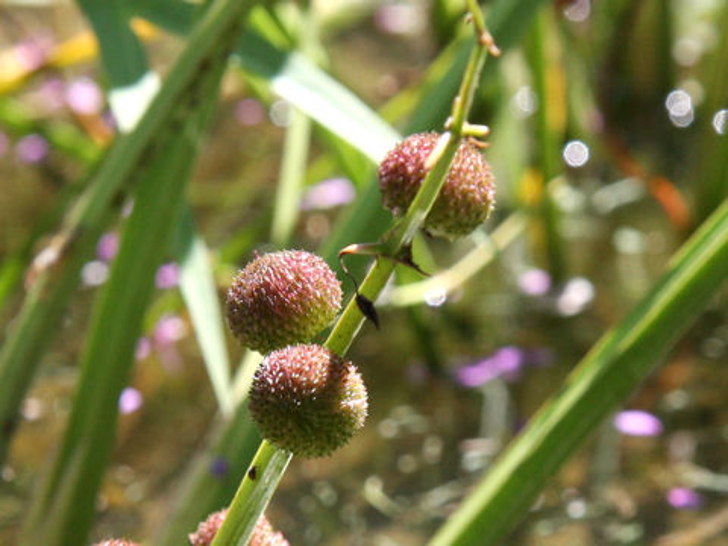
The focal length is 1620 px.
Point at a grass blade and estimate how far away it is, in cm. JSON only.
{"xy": [203, 308], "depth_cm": 31.1}
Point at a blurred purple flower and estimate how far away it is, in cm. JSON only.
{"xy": [493, 367], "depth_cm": 37.8}
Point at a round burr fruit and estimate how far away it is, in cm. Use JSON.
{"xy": [308, 399], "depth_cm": 19.2}
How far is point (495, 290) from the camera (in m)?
0.416
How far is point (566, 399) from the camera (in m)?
0.266
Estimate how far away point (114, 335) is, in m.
0.288
